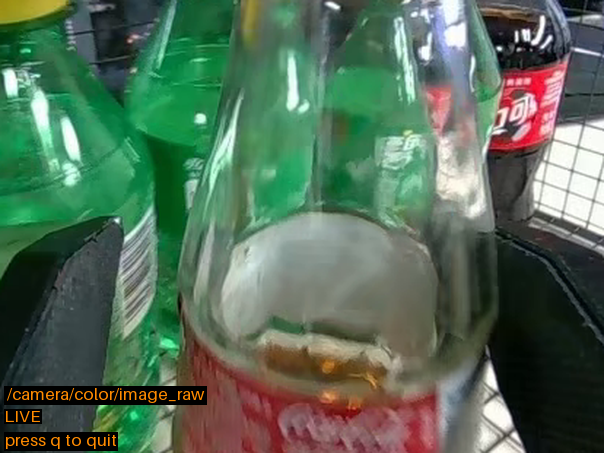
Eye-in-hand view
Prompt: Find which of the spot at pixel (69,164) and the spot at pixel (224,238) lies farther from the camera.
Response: Probably the spot at pixel (69,164).

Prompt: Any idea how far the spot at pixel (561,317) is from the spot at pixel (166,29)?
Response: Roughly 14.3 centimetres in a straight line.

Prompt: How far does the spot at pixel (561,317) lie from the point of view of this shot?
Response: 7.5 centimetres or so.

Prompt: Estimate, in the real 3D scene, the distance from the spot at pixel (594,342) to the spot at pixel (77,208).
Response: Somewhere around 9.8 centimetres.

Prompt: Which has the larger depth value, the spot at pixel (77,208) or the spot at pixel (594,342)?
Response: My answer is the spot at pixel (77,208).

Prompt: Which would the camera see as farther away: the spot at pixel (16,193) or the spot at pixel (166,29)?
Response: The spot at pixel (166,29), by depth.

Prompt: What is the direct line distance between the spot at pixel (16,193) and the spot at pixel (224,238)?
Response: Just about 5.5 centimetres.

